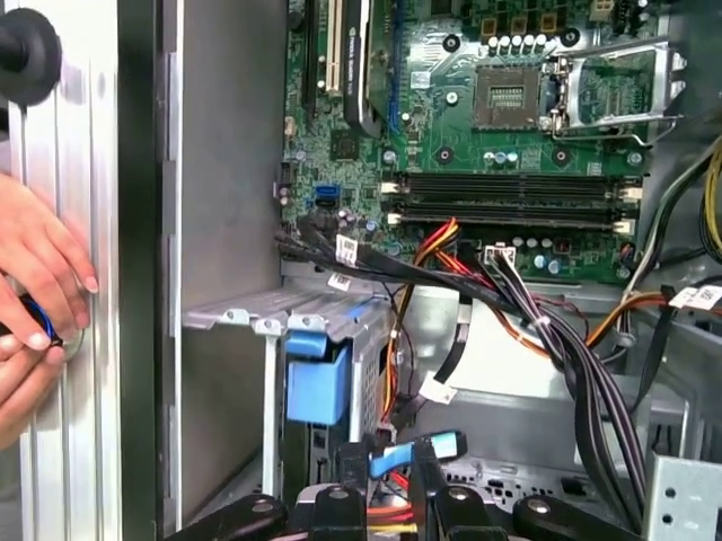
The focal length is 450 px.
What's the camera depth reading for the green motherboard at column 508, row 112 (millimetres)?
approx. 290 mm
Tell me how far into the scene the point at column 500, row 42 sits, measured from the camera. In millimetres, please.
approx. 287 mm
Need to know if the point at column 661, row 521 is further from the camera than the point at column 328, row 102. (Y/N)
N
